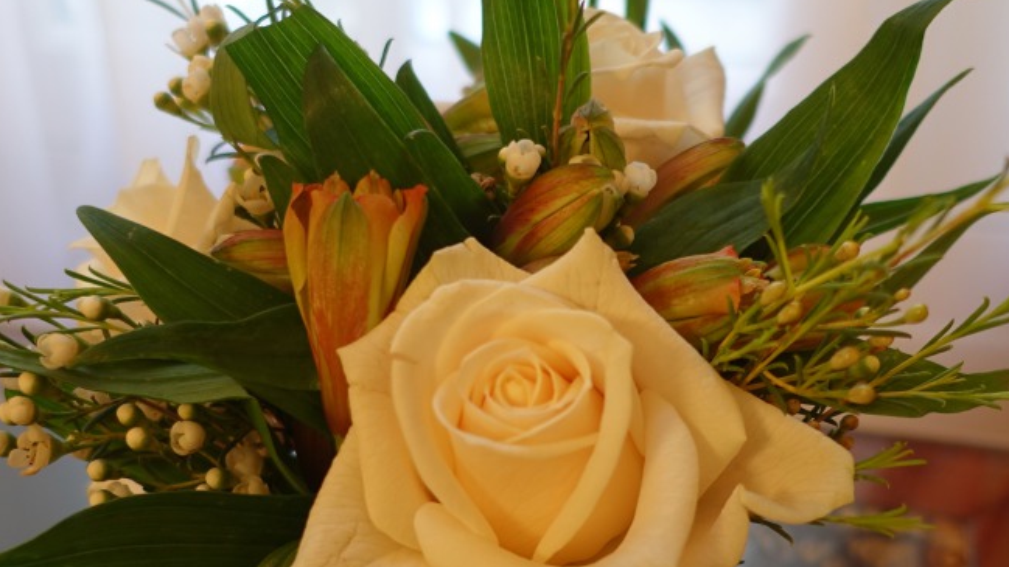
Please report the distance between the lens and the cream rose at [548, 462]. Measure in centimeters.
31.9 cm
